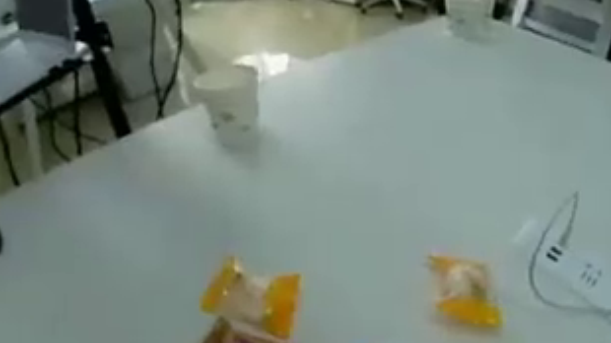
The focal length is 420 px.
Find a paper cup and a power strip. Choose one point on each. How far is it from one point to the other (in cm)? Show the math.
Paper cup: pixel (225, 89), depth ≈ 46.7 cm
Power strip: pixel (576, 273), depth ≈ 28.1 cm
Gap across the image ≈ 36.6 cm
Depth gap = 46.7 - 28.1 = 18.6 cm
Total distance = sqrt(gap across the image^2 + depth gap^2) = sqrt(36.6^2 + 18.6^2) = 41.1 cm
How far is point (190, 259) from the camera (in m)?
0.372
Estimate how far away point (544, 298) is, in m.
0.272
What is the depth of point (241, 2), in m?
4.176
